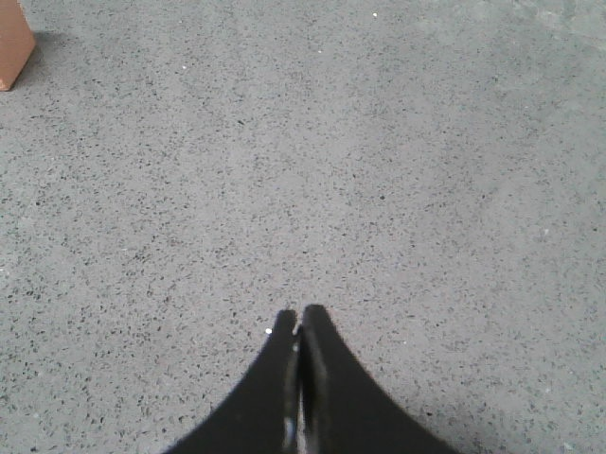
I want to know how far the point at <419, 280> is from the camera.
approximately 29.8 cm
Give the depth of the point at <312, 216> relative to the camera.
approximately 32.0 cm
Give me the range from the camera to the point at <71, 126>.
approximately 35.3 cm
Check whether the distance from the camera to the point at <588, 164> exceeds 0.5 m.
no
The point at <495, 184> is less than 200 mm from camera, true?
no
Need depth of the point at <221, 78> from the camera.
approximately 39.5 cm
